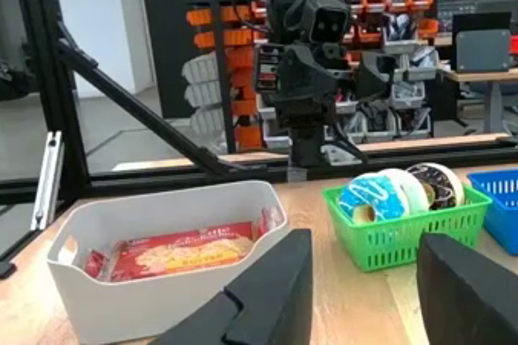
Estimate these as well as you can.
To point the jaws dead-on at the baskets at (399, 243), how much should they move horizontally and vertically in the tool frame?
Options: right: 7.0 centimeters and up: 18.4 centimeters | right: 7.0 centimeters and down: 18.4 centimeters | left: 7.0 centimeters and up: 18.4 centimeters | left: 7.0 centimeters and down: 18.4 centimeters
right: 7.0 centimeters and down: 18.4 centimeters
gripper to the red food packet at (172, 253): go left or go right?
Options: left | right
left
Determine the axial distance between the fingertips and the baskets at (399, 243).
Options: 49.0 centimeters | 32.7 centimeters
32.7 centimeters
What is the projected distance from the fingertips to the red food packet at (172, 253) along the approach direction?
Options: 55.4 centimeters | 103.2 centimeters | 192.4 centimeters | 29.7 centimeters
29.7 centimeters
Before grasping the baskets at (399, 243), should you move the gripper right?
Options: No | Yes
Yes
